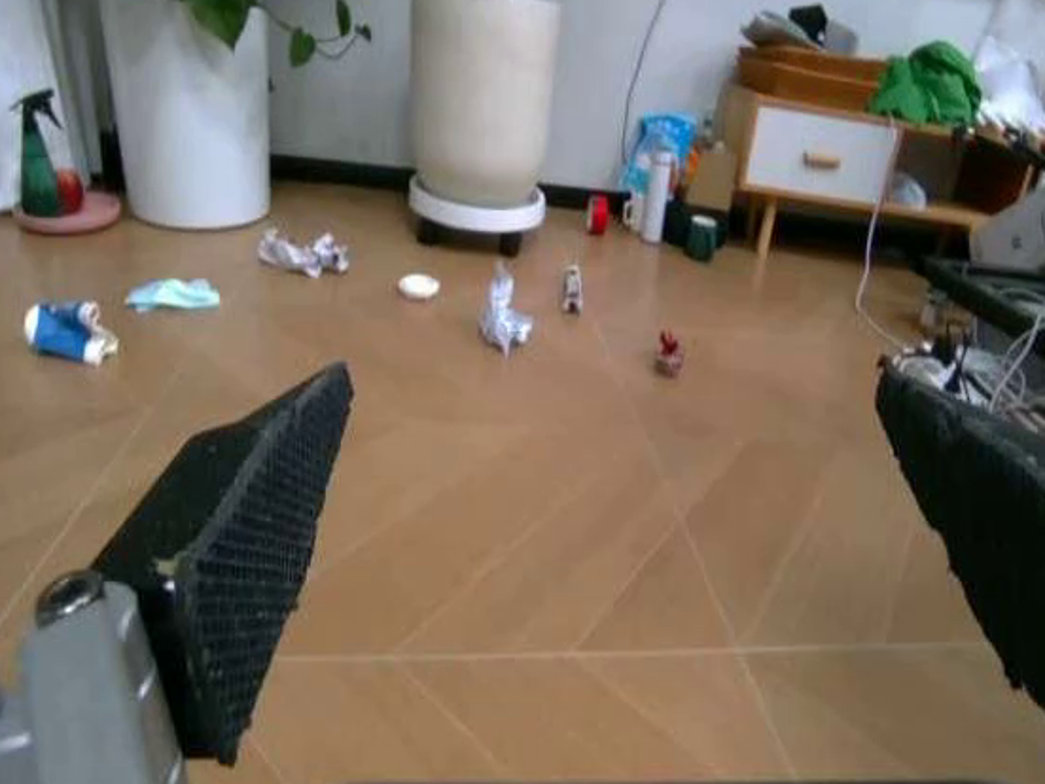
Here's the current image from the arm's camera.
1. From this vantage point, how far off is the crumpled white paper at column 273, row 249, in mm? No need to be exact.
Approximately 1368 mm.
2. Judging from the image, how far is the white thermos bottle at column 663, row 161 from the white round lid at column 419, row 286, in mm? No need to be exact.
Approximately 878 mm.
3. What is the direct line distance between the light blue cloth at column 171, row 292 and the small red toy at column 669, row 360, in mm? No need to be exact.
Approximately 973 mm.
